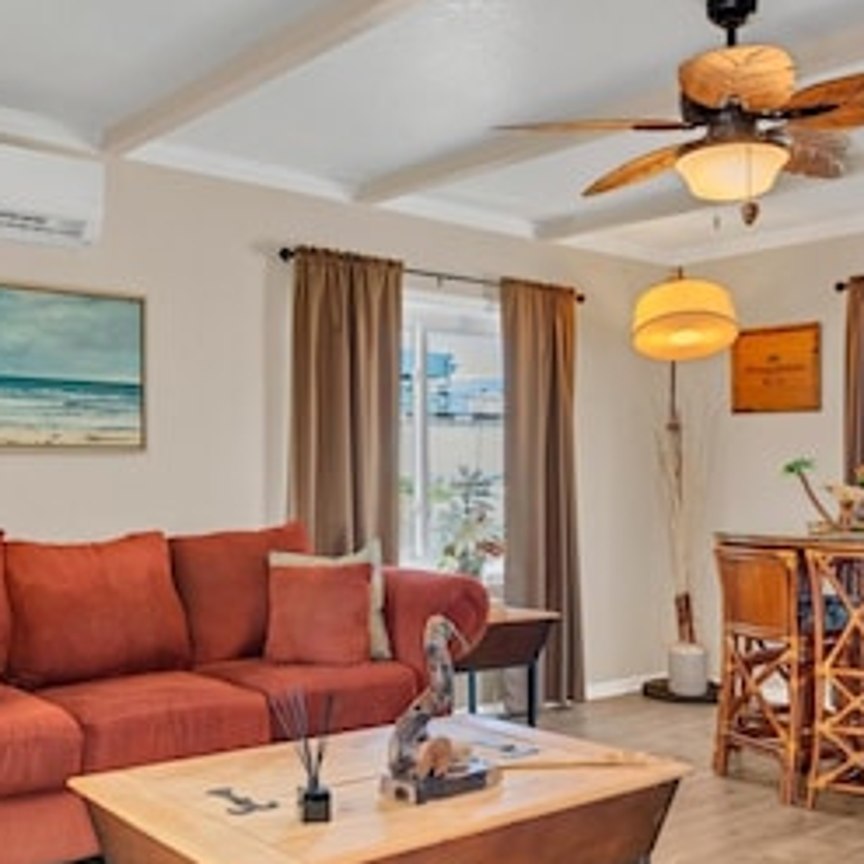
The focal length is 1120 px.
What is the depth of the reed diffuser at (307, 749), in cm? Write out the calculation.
Endpoints: (302, 692), (303, 822)
Physical size ≈ 26.0 cm
Size in pixels = √((303 - 302)² + (822 - 692)²) = 130 px
Distance from the camera = focal length × physical size / size in pixels = 1120 × 26.0 / 130 = 224.0 cm
